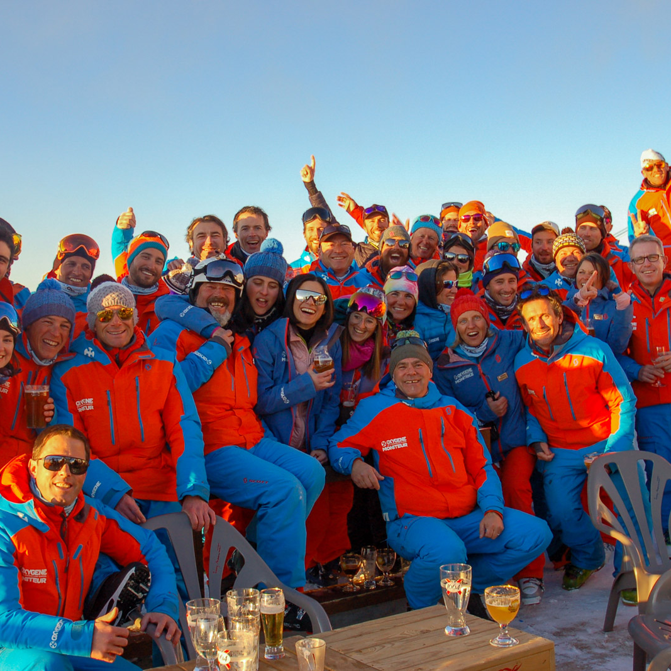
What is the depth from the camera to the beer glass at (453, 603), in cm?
277.9
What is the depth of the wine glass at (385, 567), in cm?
486.7
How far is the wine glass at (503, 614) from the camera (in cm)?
260.7
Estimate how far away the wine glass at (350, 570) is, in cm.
502.3
